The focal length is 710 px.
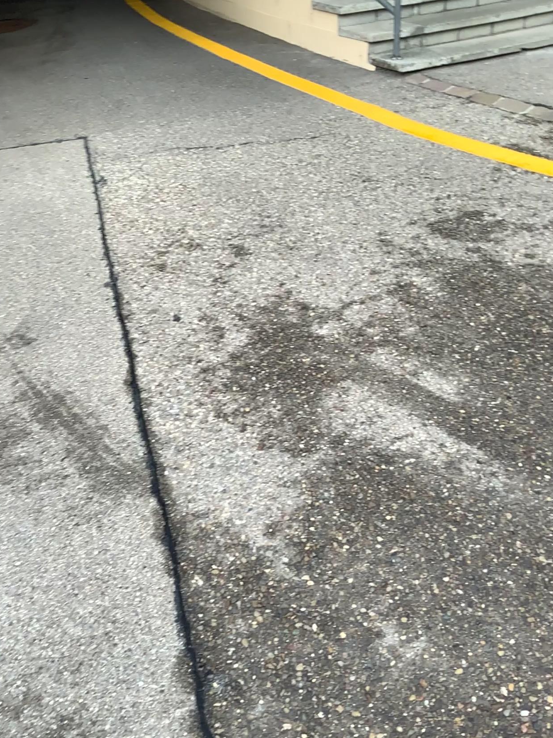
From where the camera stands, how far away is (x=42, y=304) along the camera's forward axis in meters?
2.73

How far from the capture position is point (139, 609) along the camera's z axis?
1641 mm

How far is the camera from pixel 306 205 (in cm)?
328

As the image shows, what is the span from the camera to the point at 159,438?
2.09 meters

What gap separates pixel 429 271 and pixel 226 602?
5.25 ft

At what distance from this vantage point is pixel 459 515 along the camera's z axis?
5.85 feet

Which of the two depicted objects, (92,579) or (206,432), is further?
(206,432)

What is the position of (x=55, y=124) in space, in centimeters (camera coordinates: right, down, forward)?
(-136, -150, 436)

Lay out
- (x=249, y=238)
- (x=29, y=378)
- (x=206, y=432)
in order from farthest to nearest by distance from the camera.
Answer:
(x=249, y=238), (x=29, y=378), (x=206, y=432)

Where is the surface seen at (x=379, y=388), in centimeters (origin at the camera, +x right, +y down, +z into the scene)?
(32, 6, 220)

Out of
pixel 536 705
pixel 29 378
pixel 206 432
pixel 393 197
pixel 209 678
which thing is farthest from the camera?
pixel 393 197

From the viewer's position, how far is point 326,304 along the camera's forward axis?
8.51 ft

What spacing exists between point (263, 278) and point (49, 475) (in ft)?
3.83

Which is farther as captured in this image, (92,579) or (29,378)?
(29,378)

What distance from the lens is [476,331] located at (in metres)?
2.40

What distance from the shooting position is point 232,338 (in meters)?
2.46

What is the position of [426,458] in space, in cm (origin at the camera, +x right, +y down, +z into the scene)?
(41, 25, 195)

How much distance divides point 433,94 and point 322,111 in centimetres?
75

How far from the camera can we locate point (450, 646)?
1508mm

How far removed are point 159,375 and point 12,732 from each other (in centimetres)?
115

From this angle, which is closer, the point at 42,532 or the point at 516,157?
the point at 42,532

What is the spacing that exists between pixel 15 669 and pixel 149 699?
12.4 inches

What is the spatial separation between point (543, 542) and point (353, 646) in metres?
0.53
